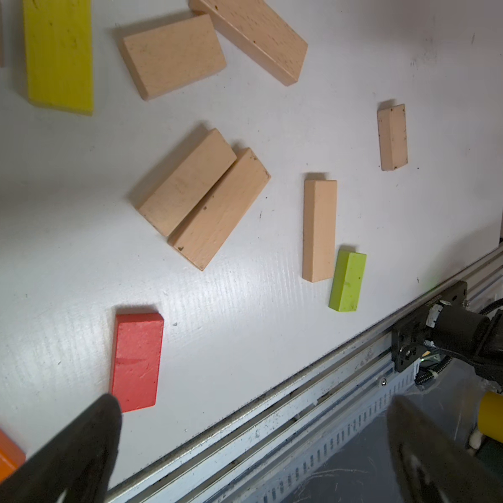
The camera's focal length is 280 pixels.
<question>Which way is the red block at pixel (139, 329) from the fingertips, left or right, and how far?</question>
<answer>0.075 m left</answer>
<question>Which way is the yellow plank at pixel (58, 34) from the fingertips, left or right, and how far?</question>
<answer>0.097 m left</answer>
<question>Which way is the lime green block at pixel (349, 271) from the fingertips, left or right, and how far?</question>
<answer>0.099 m right</answer>
<question>Would the yellow plank at pixel (58, 34) remain out ahead of the end effector after it moves 0.2 m forward?</question>
<answer>no</answer>
